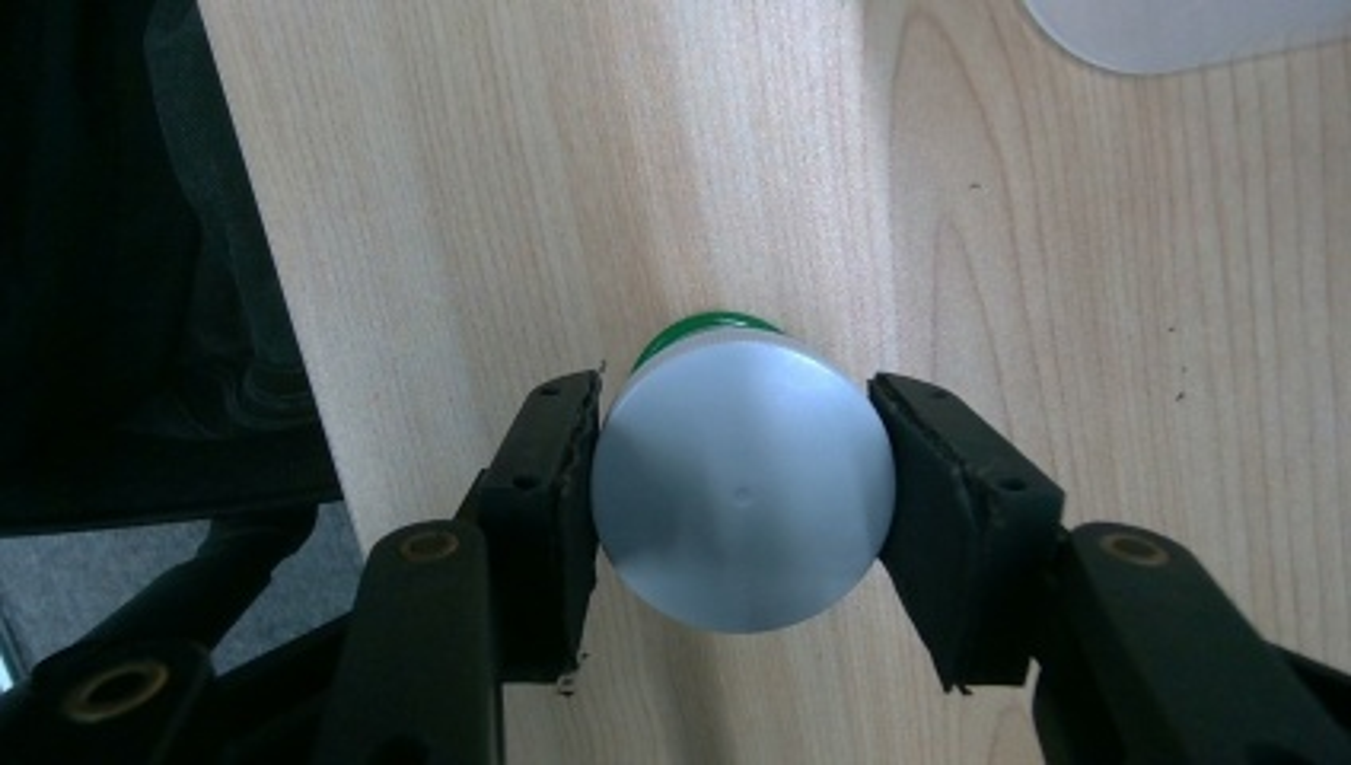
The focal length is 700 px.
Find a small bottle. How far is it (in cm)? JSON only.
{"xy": [744, 473], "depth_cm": 8.3}
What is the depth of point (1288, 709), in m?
0.05
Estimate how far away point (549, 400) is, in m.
0.09
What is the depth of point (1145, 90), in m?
0.13
